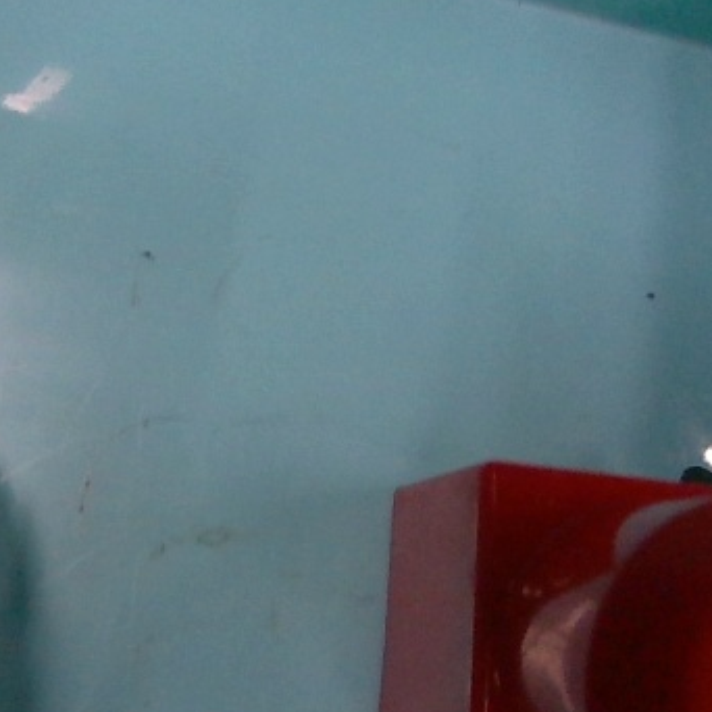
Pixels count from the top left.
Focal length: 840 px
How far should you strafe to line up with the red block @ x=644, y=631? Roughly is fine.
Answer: 2 centimeters right
